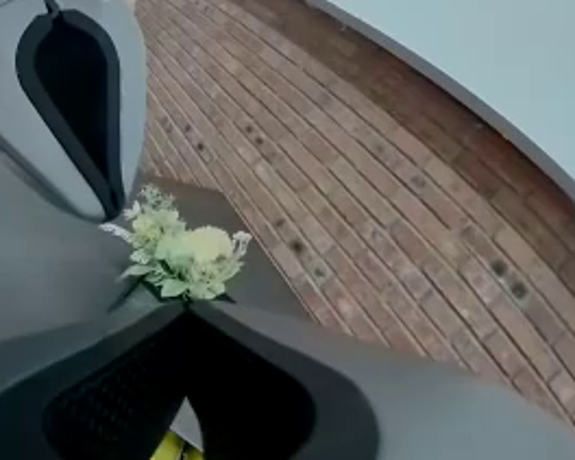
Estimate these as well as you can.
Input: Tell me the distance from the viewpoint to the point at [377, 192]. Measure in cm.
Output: roughly 94.1 centimeters
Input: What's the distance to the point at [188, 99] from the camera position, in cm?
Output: roughly 122.3 centimeters
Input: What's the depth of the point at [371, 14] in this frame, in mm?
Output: roughly 813 millimeters
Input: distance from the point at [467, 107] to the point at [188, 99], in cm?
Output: roughly 99.7 centimeters
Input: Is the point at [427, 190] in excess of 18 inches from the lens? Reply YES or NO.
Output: YES
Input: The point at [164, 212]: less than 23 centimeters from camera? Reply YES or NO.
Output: NO
